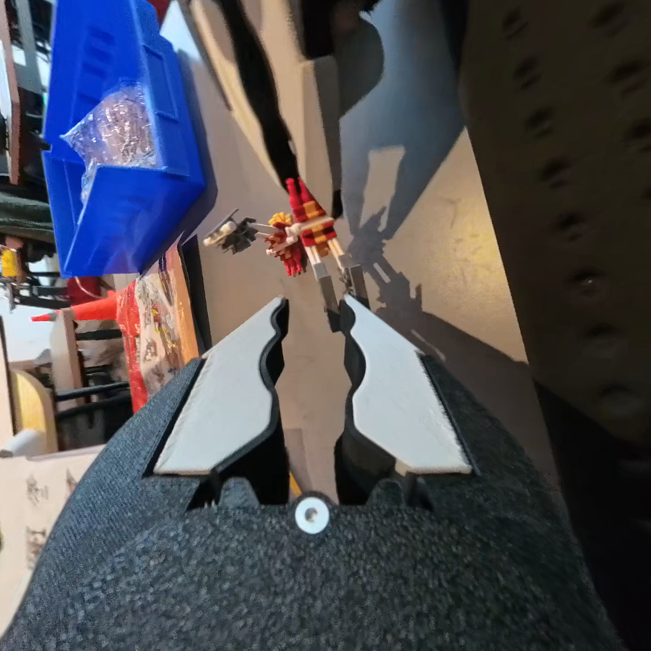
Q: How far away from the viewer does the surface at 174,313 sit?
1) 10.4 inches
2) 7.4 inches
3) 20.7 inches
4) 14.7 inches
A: 4)
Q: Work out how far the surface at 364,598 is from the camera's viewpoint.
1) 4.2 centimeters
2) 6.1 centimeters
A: 1)
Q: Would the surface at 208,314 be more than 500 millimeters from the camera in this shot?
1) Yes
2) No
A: 2)
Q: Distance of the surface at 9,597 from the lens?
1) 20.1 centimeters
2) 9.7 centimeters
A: 1)
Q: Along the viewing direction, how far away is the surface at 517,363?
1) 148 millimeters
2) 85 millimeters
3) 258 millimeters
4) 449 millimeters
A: 1)
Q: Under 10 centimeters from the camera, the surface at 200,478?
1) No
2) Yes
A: 2)
